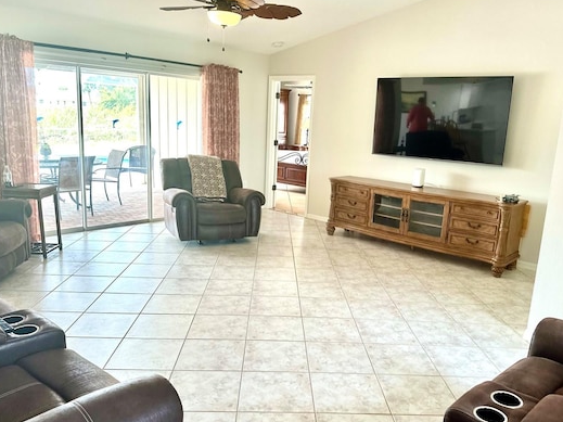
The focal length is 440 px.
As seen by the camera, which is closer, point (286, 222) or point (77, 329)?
point (77, 329)

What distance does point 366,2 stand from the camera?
497cm

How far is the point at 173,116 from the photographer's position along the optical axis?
612cm

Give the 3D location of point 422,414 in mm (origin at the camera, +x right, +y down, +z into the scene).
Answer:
(708, 1023, 2174)

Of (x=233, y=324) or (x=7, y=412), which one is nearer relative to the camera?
(x=7, y=412)

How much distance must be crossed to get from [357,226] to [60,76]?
12.5 ft

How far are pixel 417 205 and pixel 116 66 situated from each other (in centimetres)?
389

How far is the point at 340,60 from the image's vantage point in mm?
5929

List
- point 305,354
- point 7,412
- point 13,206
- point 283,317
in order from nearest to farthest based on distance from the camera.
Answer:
point 7,412
point 305,354
point 283,317
point 13,206

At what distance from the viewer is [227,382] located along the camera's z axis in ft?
7.88

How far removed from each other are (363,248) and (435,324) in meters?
1.97

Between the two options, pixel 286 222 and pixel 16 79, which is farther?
pixel 286 222

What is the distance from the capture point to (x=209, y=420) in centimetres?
209

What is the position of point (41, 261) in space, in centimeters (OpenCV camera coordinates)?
(-231, 49, 433)

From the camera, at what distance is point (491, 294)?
12.6ft

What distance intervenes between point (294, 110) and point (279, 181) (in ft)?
6.87

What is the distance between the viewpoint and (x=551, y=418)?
1.32 meters

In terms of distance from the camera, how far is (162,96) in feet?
19.6

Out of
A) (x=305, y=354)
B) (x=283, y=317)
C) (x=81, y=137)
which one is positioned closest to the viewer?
(x=305, y=354)

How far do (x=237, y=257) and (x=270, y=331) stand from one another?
1.69 m

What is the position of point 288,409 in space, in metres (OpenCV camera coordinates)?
(0.03, 0.99, 2.19)

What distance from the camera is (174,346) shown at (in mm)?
2775

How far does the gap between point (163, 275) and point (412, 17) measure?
405 cm
